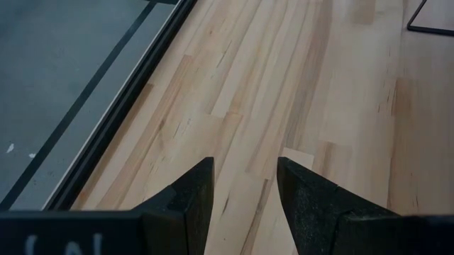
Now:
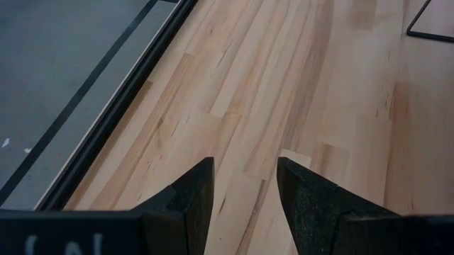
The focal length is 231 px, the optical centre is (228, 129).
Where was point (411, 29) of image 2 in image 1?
[412, 24]
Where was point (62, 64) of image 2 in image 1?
[63, 69]
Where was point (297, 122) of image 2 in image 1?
[298, 121]
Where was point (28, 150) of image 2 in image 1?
[33, 155]
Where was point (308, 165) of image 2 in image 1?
[311, 164]
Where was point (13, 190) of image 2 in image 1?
[19, 194]
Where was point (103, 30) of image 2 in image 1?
[104, 34]
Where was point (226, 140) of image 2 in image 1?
[228, 140]
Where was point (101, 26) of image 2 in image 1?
[102, 30]
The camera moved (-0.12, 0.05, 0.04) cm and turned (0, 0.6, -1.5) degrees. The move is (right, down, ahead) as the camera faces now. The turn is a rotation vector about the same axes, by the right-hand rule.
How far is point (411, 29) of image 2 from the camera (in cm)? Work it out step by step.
In image 1: (412, 24)
Lens distortion: small
With the camera's turn undone = (412, 24) rotated by (0, -0.6, 1.5) degrees = (411, 30)
Shift in y = 30 − 29 = 1 px, too small to triangulate
Estimated depth ≈ 39.2 cm
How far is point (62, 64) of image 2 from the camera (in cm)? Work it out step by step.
In image 1: (63, 69)
Lens distortion: small
With the camera's turn undone = (63, 69) rotated by (0, -0.6, 1.5) degrees = (61, 64)
Shift in x = 61 − 62 = -1 px, too small to triangulate
Estimated depth ≈ 162.5 cm
